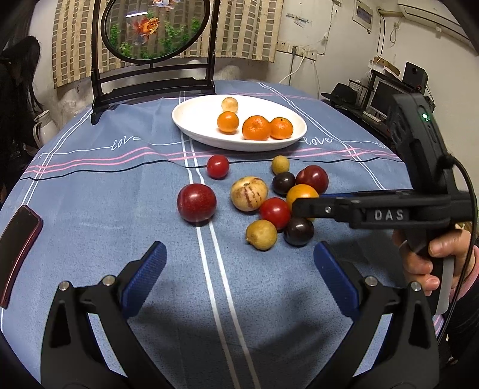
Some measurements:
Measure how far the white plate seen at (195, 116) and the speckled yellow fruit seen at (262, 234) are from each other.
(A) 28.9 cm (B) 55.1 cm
(A)
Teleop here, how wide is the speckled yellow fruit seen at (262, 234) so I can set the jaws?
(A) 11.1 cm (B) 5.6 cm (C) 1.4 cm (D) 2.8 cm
(D)
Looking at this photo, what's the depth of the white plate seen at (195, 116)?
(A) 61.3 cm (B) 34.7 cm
(B)
